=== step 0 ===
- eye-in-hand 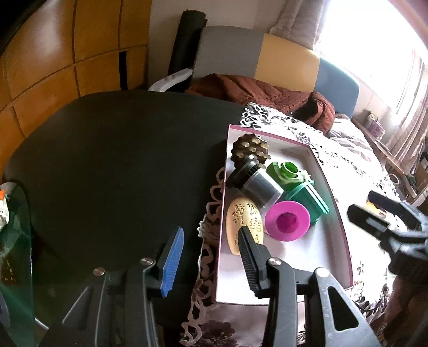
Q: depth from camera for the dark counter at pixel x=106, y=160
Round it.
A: 25 cm.
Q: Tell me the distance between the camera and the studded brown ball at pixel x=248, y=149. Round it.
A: 23 cm.
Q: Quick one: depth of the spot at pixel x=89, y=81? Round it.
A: 58 cm.
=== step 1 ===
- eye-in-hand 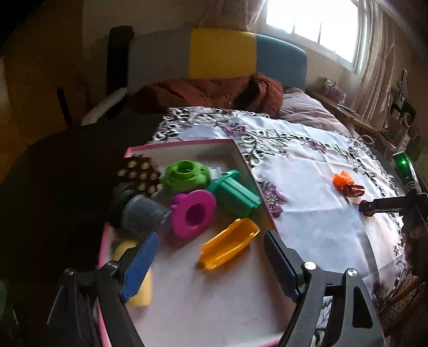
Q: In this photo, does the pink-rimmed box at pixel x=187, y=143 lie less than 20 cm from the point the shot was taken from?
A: No.
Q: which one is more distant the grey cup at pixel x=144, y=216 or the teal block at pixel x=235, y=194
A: The teal block.
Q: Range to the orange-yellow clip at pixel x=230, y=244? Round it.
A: 17 cm.
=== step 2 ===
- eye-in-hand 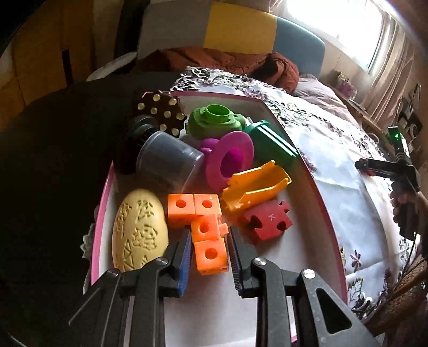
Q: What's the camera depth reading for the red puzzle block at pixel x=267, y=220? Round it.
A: 13 cm.
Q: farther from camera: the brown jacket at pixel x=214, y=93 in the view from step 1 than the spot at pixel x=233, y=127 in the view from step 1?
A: Yes.
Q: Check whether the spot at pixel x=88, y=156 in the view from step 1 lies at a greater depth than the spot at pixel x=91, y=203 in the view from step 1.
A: Yes.
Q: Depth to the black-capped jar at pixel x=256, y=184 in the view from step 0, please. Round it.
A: 20 cm.
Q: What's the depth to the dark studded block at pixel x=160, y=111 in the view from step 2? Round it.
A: 15 cm.
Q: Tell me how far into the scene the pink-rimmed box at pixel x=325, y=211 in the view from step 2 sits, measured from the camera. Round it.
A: 13 cm.
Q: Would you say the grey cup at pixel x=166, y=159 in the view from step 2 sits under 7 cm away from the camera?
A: No.
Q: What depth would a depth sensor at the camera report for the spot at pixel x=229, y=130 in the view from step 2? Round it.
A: 16 cm.
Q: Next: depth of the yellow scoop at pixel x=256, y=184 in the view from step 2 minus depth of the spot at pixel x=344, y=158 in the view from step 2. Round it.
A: -11 cm.
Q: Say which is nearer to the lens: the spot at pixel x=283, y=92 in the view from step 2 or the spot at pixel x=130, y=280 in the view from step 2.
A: The spot at pixel x=130, y=280 in the view from step 2.
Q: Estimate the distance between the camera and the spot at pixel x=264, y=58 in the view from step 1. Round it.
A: 71 cm.
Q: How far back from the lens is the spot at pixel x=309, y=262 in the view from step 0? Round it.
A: 18 cm.
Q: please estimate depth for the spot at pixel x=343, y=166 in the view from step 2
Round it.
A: 24 cm.
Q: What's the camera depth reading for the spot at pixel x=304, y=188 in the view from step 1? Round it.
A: 26 cm.
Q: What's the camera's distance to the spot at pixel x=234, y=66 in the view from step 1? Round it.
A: 74 cm.
